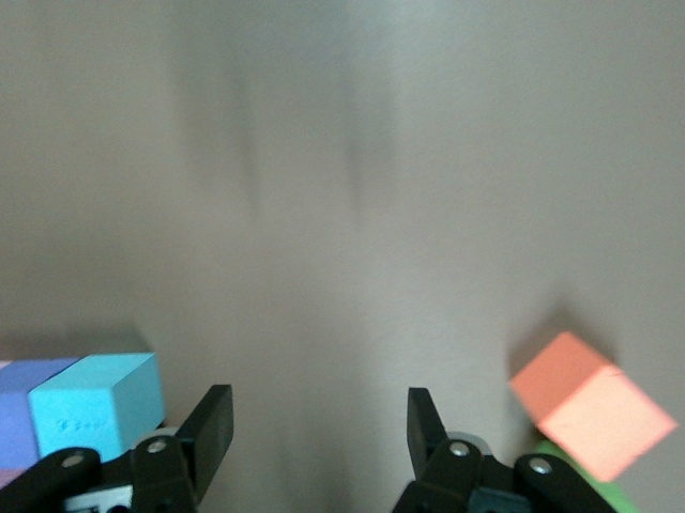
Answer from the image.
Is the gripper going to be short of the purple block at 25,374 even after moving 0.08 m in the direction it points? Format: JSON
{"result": true}
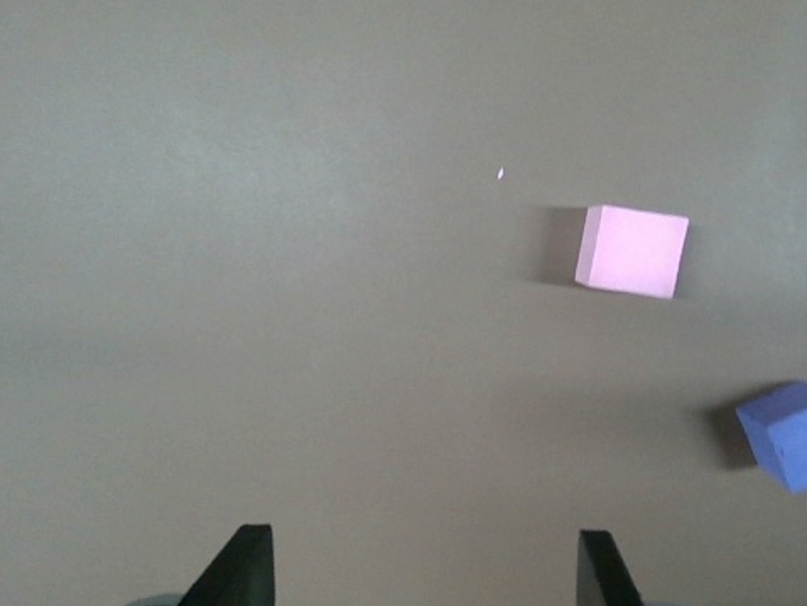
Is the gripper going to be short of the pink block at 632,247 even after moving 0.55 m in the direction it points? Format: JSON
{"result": false}
